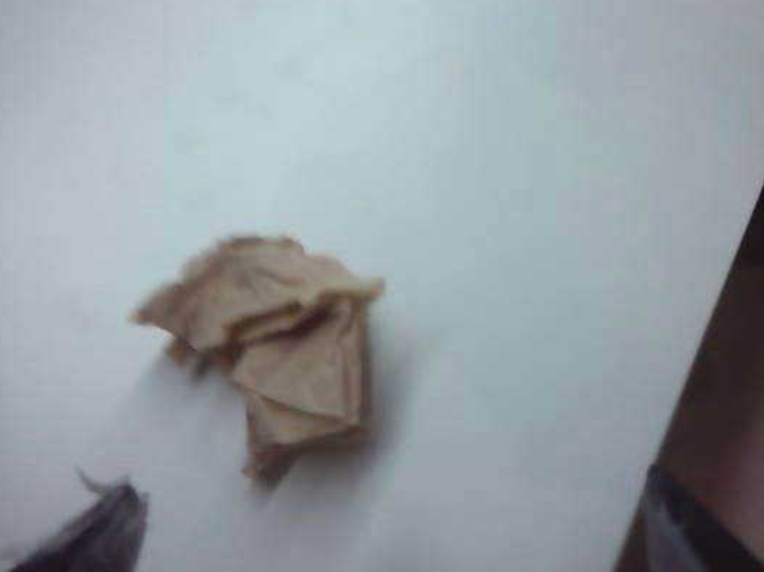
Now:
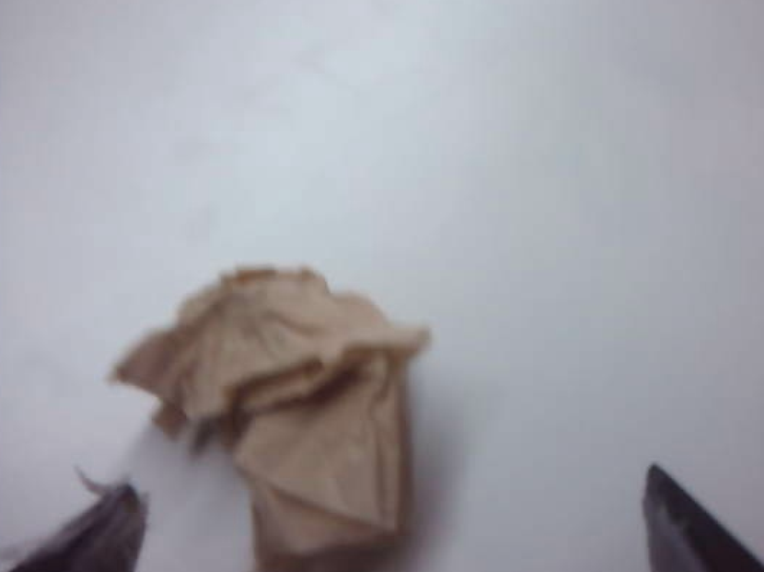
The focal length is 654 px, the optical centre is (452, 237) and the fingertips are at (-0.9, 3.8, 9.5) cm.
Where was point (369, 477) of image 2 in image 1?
[337, 386]
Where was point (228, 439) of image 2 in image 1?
[226, 365]
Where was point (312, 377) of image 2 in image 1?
[294, 316]
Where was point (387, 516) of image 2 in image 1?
[352, 414]
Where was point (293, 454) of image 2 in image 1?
[279, 372]
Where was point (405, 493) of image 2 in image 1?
[366, 398]
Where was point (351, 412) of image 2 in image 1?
[323, 341]
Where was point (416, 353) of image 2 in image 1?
[374, 298]
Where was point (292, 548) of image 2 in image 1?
[279, 439]
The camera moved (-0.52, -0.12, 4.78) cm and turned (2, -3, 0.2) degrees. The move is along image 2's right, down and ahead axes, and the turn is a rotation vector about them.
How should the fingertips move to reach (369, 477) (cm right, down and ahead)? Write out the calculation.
In image 1: (337, 386)
Lens distortion: small
Without the rotation = (337, 386) rotated by (-2, 3, -0.2) degrees = (372, 409)
Shift in y = 409 - 477 = -68 px
Pixels from centre = 409 - 237 = 172 px
Depth = (focal length * move down - pixels from centre * move ahead) / shift = (654 * (-0.12) - 172 * 4.78) / (-68) = (-78.48 - 822.16) / (-68) = -900.64 / (-68) = 13.2 cm
Right of the camera = (x - centre x) * depth / focal length = (369 - 452) * 13.2 / 654 = -1.7 cm
Down from the camera = (y - centre y) * depth / focal length = (477 - 237) * 13.2 / 654 = 4.8 cm
Offset = (right, down, depth) - fingertips = (-1.7, 4.8, 13.2) - (-0.9, 3.8, 9.5) = (-0.8, 1.0, 3.7) cm
If I closed now, would that point be between the fingertips? no
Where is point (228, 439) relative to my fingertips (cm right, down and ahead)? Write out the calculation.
In image 1: (226, 365)
Lens distortion: small
Without the rotation = (226, 365) rotated by (-2, 3, -0.2) degrees = (263, 387)
Shift in y = 387 - 439 = -52 px
Pixels from centre = 387 - 237 = 150 px
Depth = (focal length * move down - pixels from centre * move ahead) / shift = (654 * (-0.12) - 150 * 4.78) / (-52) = (-78.48 - 717) / (-52) = -795.48 / (-52) = 15.3 cm
Right of the camera = (x - centre x) * depth / focal length = (228 - 452) * 15.3 / 654 = -5.2 cm
Down from the camera = (y - centre y) * depth / focal length = (439 - 237) * 15.3 / 654 = 4.7 cm
Offset = (right, down, depth) - fingertips = (-5.2, 4.7, 15.3) - (-0.9, 3.8, 9.5) = (-4.3, 0.9, 5.8) cm
If I closed now, would that point be between the fingertips? no
